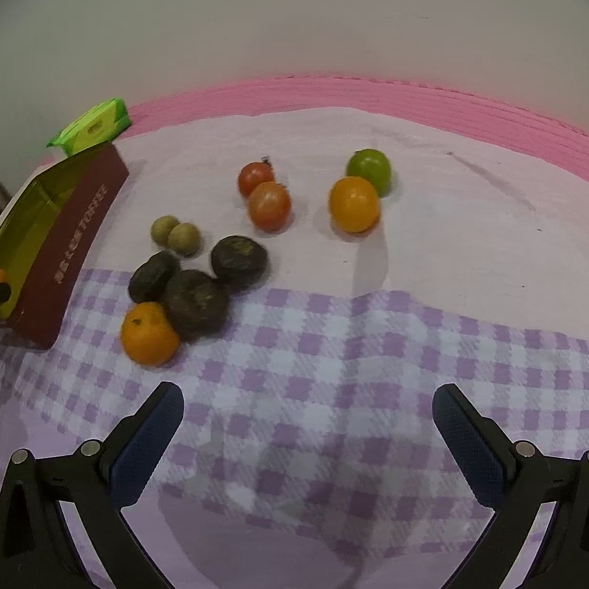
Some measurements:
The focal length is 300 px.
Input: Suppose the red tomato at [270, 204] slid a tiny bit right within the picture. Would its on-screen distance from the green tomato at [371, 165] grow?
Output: no
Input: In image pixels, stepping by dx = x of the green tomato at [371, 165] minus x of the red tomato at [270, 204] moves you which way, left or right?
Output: right
